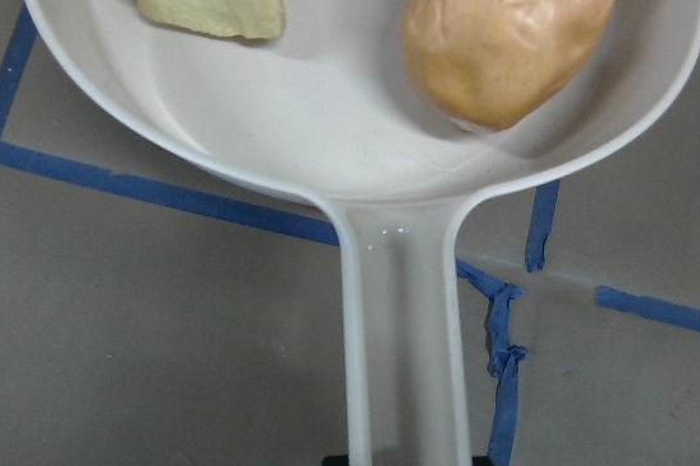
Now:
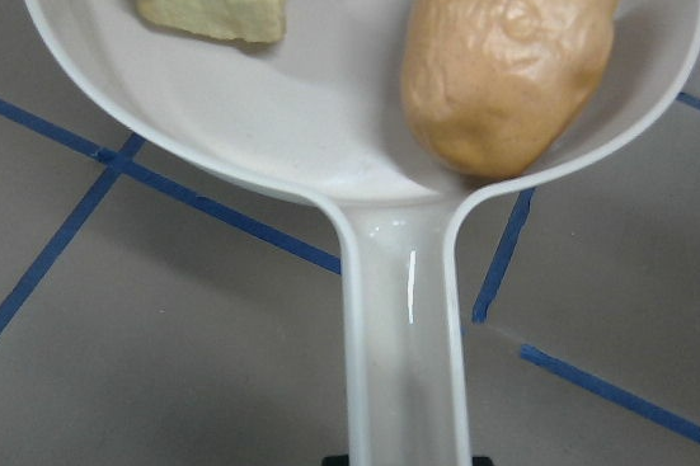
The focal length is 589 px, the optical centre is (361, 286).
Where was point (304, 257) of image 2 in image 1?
[285, 231]
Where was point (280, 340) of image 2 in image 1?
[281, 358]
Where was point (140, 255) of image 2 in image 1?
[57, 282]
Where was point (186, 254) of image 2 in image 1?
[121, 265]
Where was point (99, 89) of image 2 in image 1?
moved
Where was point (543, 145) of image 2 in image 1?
moved
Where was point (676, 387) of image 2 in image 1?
out of view
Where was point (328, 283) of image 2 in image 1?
[326, 262]
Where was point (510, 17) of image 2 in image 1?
out of view
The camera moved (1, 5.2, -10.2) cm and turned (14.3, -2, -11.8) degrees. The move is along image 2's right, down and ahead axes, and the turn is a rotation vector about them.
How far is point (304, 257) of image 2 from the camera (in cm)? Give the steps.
Match in image 1: (285, 231)
Lens distortion: small
Corrected for the turn = (285, 231) rotated by (-14.3, 2, 11.8) degrees = (303, 365)
Disparity in y = 365 − 257 = 108 px
Pixels from centre = 365 − 286 = 79 px
Depth = (focal length × move down − pixels from centre × move ahead) / disparity = (589 × 5.2 − 79 × (-10.2)) / 108 = (3062.8 − (-805.8)) / 108 = 3868.6 / 108 = 35.8 cm
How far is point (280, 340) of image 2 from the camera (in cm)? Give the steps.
Match in image 1: (281, 358)
Lens distortion: small
Corrected for the turn = (281, 358) rotated by (-14.3, 2, 11.8) degrees = (268, 496)
Disparity in y = 496 − 340 = 156 px
Pixels from centre = 496 − 286 = 210 px
Depth = (focal length × move down − pixels from centre × move ahead) / disparity = (589 × 5.2 − 210 × (-10.2)) / 156 = (3062.8 − (-2142)) / 156 = 5204.8 / 156 = 33.4 cm
